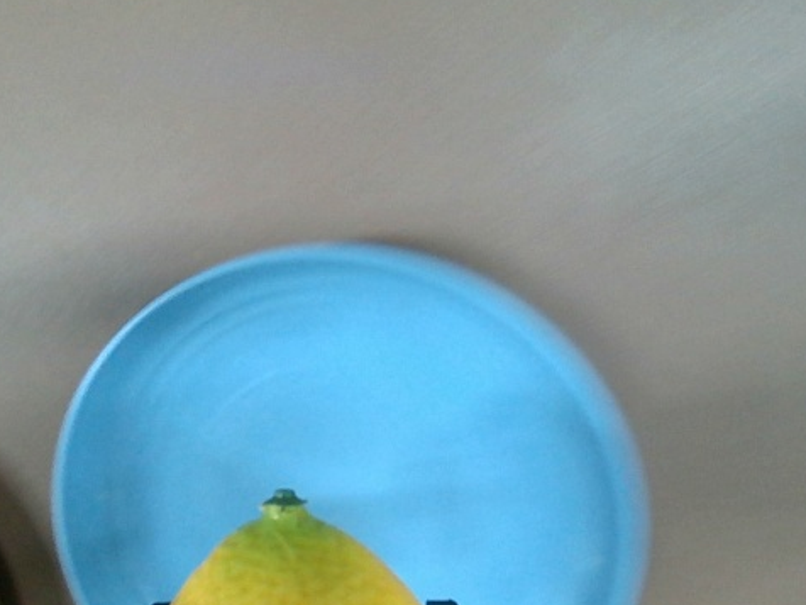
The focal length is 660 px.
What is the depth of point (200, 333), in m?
0.219
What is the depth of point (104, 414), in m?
0.228
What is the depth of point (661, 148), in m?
0.201
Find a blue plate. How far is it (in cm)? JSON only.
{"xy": [364, 377], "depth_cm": 22.0}
